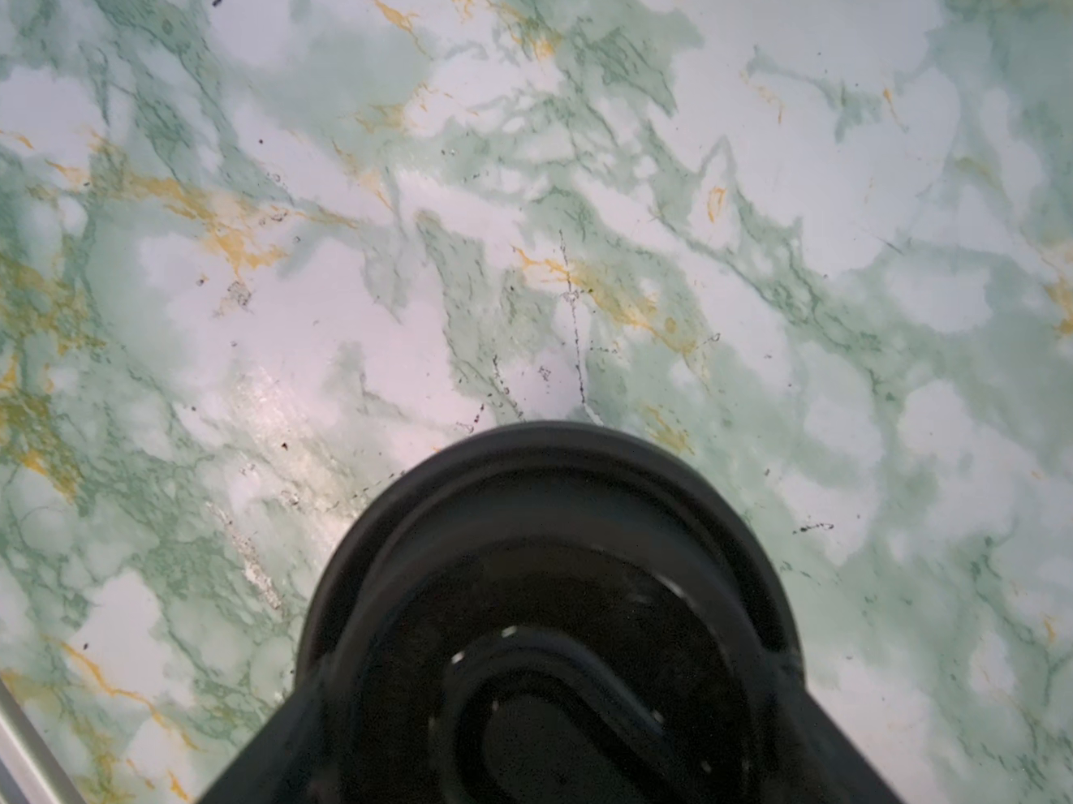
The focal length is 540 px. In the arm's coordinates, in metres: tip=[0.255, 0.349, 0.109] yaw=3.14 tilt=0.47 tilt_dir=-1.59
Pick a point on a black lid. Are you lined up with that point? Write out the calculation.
Black lid: pixel (548, 557)
Where the gripper would land: (526, 685)
Error right in the image ≈ 0.003 m
Error up in the image ≈ 0.025 m
Image right, in the arm's axes = (cos(yaw), sin(yaw)) = (cos(3.14), sin(3.14)) = (-1.000, 0.002)
Image up, in the arm's axes = (-sin(yaw), cos(yaw)) = (-0.002, -1.000)
Move = error right × image right + error up × image up = 0.003 × (-1.000, 0.002) + 0.025 × (-0.002, -1.000) = (-0.003, -0.025) m
New position = tip + move = (0.255, 0.349) + (-0.003, -0.025) = (0.252, 0.324) m
Distance to move = √((-0.003)² + (-0.025)²) = 0.025 m
Lined up (within 0.02 m)? 0.025 ≥ 0.02, so no
